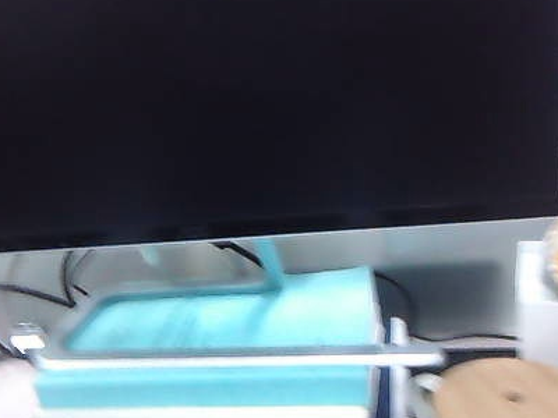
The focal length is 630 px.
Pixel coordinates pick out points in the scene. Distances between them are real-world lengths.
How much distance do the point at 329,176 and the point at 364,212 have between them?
38mm

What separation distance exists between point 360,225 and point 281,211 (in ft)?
0.197

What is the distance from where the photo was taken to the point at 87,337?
0.528 m

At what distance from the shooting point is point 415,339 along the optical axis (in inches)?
25.31

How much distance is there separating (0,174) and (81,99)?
0.095 meters

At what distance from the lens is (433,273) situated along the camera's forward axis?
0.647 m

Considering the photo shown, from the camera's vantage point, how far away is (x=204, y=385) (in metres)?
0.456

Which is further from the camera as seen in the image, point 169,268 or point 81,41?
point 169,268

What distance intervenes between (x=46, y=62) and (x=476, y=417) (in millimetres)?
386

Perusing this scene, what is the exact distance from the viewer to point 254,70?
449 millimetres

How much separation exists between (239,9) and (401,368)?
0.997 ft

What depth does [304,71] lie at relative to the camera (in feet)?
1.460

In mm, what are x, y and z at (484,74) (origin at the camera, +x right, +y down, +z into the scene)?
(136, -88, 430)

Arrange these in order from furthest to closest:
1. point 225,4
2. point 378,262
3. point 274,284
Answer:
1. point 378,262
2. point 274,284
3. point 225,4

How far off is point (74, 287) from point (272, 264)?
275 mm

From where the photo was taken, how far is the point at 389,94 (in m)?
0.442

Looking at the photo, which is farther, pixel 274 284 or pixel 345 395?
pixel 274 284

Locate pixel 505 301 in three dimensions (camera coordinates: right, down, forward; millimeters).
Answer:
(227, 93, 641)

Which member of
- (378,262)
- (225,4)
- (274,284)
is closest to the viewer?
(225,4)

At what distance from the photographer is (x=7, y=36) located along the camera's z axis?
0.464 metres

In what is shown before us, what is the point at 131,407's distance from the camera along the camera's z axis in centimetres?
46.7

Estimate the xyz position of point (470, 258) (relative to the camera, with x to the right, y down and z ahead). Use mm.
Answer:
(191, 50, 636)

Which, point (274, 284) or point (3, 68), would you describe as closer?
point (3, 68)
